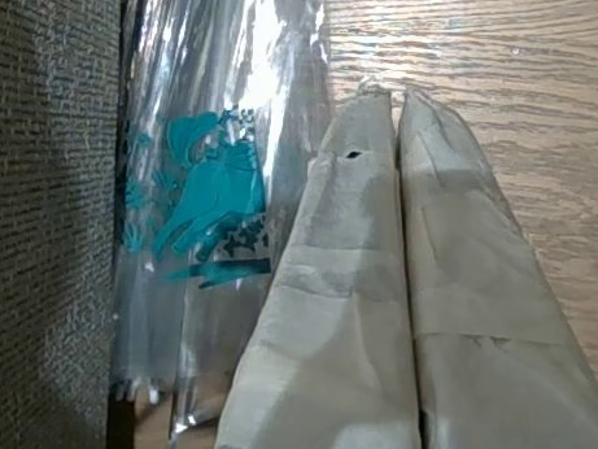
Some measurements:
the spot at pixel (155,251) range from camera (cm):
48.7
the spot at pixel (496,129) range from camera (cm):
56.1
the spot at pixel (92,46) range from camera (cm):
39.1
